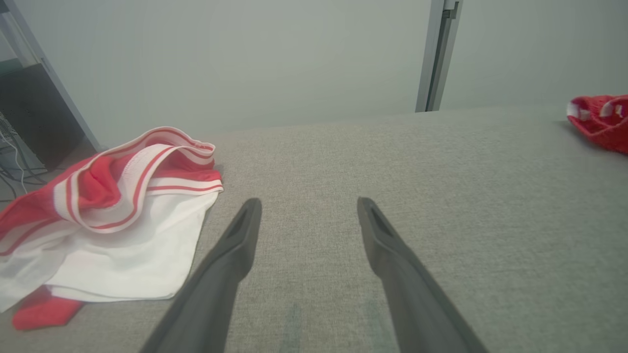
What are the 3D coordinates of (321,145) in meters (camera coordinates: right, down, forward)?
(0.011, -0.055, 0.306)

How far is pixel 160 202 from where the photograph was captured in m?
0.208

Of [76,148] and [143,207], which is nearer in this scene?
[143,207]

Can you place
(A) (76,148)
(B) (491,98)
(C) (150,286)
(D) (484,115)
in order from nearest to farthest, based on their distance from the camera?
(C) (150,286) < (D) (484,115) < (B) (491,98) < (A) (76,148)

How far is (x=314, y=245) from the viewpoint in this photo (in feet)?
0.590

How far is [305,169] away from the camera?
0.261 meters

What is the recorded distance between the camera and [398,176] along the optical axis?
232 mm

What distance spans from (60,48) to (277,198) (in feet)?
2.464

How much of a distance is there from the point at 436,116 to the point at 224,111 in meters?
0.530

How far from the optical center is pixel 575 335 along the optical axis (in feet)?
0.391

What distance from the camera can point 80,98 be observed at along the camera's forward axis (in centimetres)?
62.3

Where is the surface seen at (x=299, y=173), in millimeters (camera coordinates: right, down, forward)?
(-14, -17, 256)

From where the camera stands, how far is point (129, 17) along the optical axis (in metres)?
0.513

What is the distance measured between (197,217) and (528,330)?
0.241 m

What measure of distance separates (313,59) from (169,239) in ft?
1.758

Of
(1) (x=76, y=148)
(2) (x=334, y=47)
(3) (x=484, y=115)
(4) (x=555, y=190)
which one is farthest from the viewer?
(1) (x=76, y=148)

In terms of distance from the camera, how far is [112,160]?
0.188 metres

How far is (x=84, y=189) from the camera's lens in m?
0.164

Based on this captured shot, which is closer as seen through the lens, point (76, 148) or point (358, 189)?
point (358, 189)

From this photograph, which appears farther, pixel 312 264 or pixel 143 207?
pixel 143 207

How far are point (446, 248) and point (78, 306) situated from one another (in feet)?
0.861

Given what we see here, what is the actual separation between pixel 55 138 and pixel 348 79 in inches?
62.92

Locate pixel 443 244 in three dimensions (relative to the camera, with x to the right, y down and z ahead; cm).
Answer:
(9.2, 3.9, 16.8)
